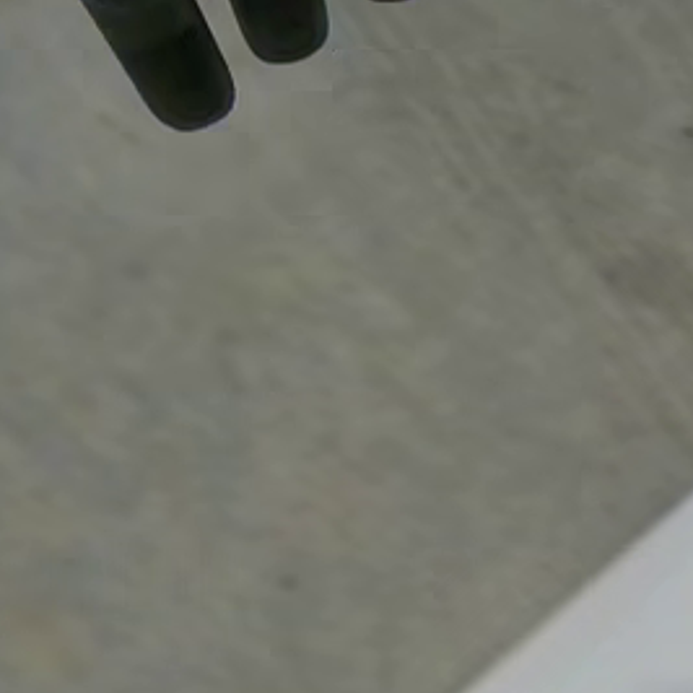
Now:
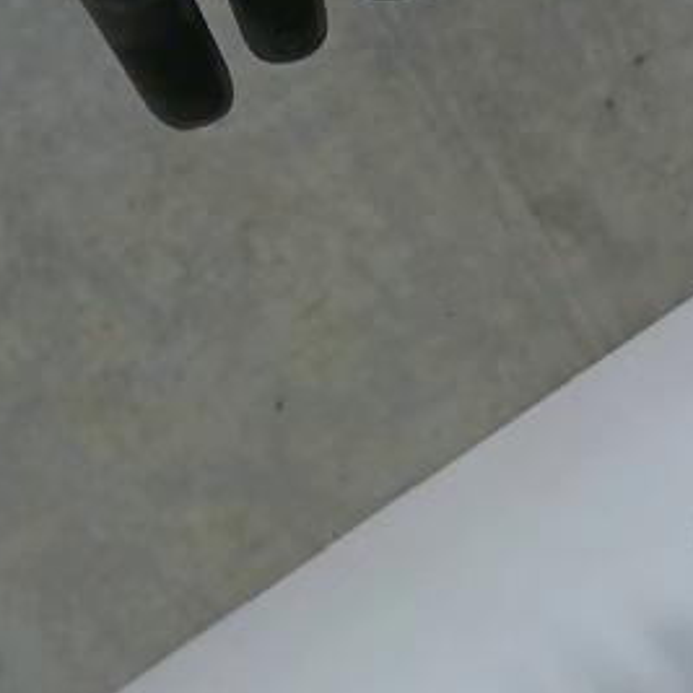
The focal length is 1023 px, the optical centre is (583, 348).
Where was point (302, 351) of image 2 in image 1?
[313, 502]
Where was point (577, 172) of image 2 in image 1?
[658, 224]
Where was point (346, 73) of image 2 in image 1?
[339, 123]
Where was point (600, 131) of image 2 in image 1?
[682, 167]
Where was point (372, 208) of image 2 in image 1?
[391, 299]
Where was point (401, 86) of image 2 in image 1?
[414, 136]
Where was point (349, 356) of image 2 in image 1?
[377, 503]
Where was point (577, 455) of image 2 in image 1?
out of view
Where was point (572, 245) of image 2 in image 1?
[662, 321]
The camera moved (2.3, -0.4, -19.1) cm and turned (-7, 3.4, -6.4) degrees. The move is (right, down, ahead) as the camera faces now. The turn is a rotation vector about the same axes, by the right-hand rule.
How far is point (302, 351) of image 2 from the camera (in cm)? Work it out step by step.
In image 1: (313, 502)
Lens distortion: small
Corrected for the turn = (313, 502) rotated by (7, -3.4, 6.4) degrees = (241, 343)
Shift in x = 241 − 302 = -61 px
Pixels from centre = 241 − 583 = -342 px
Depth = (focal length × move right − pixels from centre × move ahead) / shift = (1023 × 2.3 − (-342) × (-19.1)) / (-61) = (2352.9 − 6532.2) / (-61) = -4179.3 / (-61) = 68.5 cm
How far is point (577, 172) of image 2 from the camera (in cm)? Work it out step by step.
In image 1: (658, 224)
Lens distortion: small
Corrected for the turn = (658, 224) rotated by (7, -3.4, 6.4) degrees = (619, 101)
Shift in y = 101 − 172 = -71 px
Pixels from centre = 101 − 348 = -247 px
Depth = (focal length × move down − pixels from centre × move ahead) / shift = (1023 × (-0.4) − (-247) × (-19.1)) / (-71) = (-409.2 − 4717.7) / (-71) = -5126.9 / (-71) = 72.2 cm
